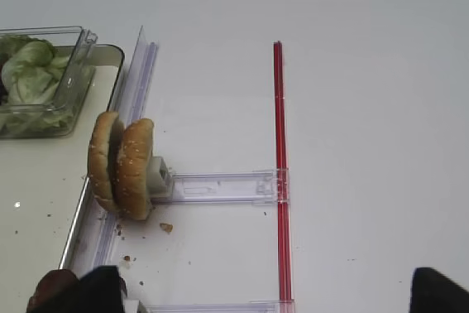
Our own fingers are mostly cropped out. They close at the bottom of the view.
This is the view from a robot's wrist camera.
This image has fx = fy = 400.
Only counting the approach direction, the red strip is forward of the fingertip plane by 22.5cm.
With respect to the gripper tips, the lateral displacement of the red strip is 1.7cm to the right.
